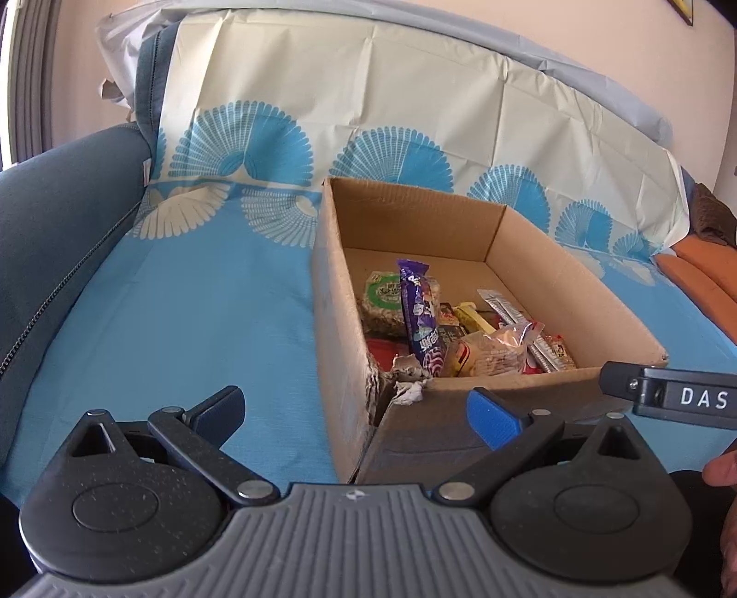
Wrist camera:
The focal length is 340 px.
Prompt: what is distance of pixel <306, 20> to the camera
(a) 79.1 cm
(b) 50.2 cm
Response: b

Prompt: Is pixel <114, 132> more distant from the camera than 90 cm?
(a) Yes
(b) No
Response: b

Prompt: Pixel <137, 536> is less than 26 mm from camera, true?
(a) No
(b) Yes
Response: a

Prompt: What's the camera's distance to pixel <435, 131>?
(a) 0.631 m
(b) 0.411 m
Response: a

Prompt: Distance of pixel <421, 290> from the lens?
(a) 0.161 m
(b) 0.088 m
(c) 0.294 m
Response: c

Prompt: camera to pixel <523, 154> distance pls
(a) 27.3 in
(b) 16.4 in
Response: a

